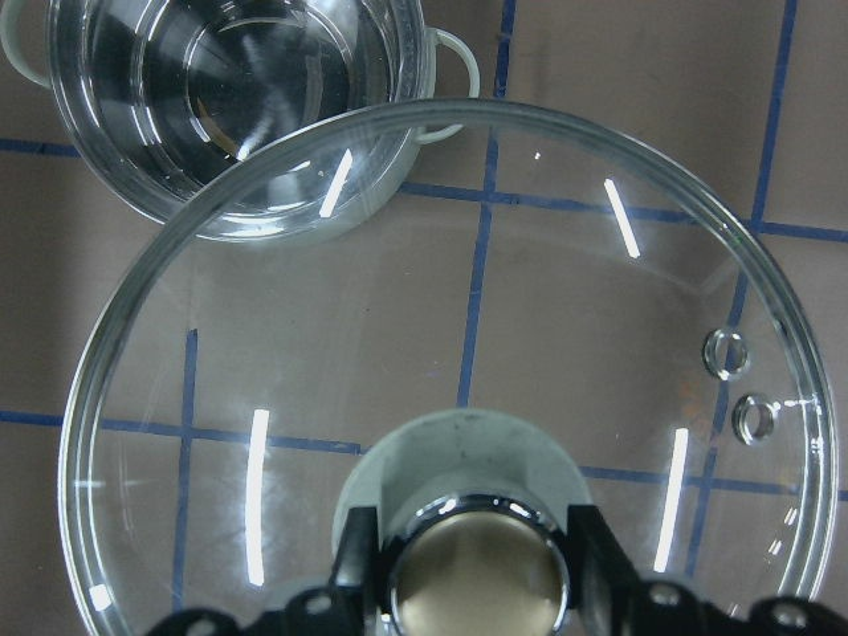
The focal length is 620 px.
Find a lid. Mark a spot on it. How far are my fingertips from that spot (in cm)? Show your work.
Where the fingertips would meet: at (472, 540), depth ≈ 16.0 cm
Lid: at (584, 297), depth ≈ 54.1 cm
Ahead = object depth − fingertip depth = 54.1 − 16.0 = 38.1 cm
Right of the fingertips ≈ 12.7 cm
Down from the fingertips ≈ -7.6 cm
Total distance = √(ahead² + right² + down²) = √(38.1² + 12.7² + (-7.6)²) = 40.9 cm
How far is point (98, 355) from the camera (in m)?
0.184
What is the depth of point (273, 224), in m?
0.422
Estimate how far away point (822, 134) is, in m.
0.524
